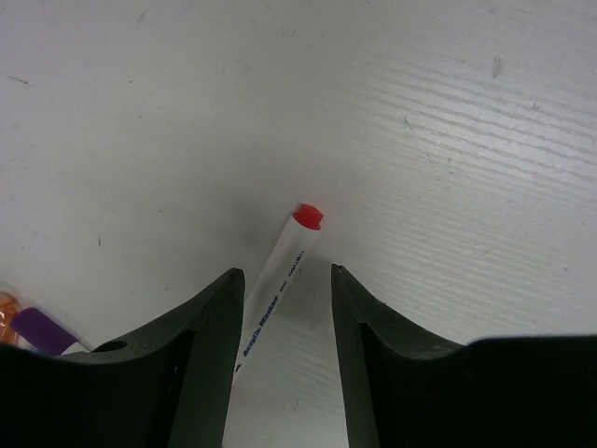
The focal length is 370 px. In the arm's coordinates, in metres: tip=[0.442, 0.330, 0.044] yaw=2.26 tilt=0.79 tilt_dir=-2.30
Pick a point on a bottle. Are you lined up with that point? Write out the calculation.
Bottle: pixel (9, 305)
Spot straight below the gripper: (289, 272)
Gap right in the image ~ -0.139 m
Gap up in the image ~ -0.021 m
Image right, in the arm's axes = (cos(yaw), sin(yaw)) = (cos(2.26), sin(2.26)) = (-0.636, 0.772)
Image up, in the arm's axes = (-sin(yaw), cos(yaw)) = (-0.772, -0.636)
Move = gap right * image right + gap up * image up = -0.139 * (-0.636, 0.772) + (-0.021) * (-0.772, -0.636) = (0.105, -0.094) m
Goal = tip + move = (0.442, 0.330) + (0.105, -0.094) = (0.547, 0.236) m
Length of the move = sqrt(0.105**2 + (-0.094)**2) = 0.141 m
Lined up (within 0.02 m)? 0.141 >= 0.02, so no
